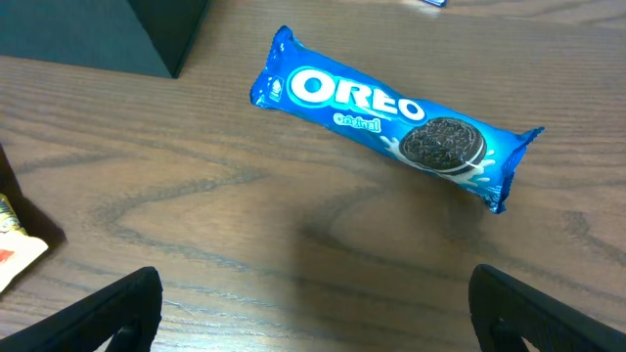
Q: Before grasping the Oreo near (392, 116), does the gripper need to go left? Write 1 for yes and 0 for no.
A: 0
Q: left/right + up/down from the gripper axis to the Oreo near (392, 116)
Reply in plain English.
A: In gripper coordinates, pointing the fingers straight at the Oreo near (392, 116) calls for a shift of 49 mm right and 23 mm up.
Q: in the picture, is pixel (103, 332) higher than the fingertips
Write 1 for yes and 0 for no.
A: 0.
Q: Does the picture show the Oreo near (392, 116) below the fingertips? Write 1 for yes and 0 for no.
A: 0.
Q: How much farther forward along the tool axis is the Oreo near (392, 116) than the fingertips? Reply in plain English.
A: The along-axis distance from the fingertips to the Oreo near (392, 116) works out to 117 mm.
